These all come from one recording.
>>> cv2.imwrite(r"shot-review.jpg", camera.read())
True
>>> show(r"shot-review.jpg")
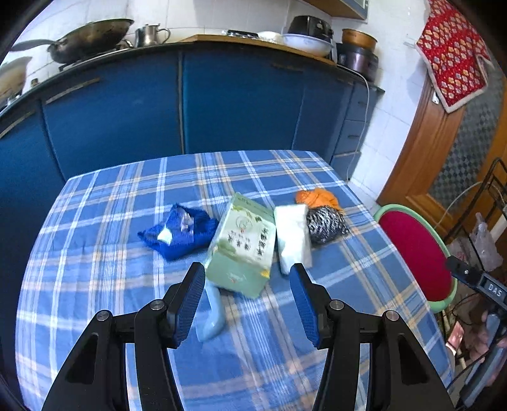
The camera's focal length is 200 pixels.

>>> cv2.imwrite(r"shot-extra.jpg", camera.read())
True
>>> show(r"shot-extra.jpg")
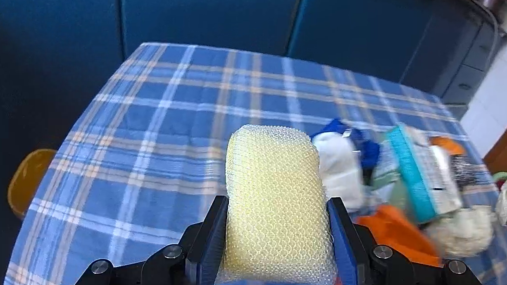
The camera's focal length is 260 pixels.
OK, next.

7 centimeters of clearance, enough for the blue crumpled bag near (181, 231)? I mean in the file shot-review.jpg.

Yes.

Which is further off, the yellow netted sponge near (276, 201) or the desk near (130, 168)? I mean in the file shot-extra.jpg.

The desk is the more distant one.

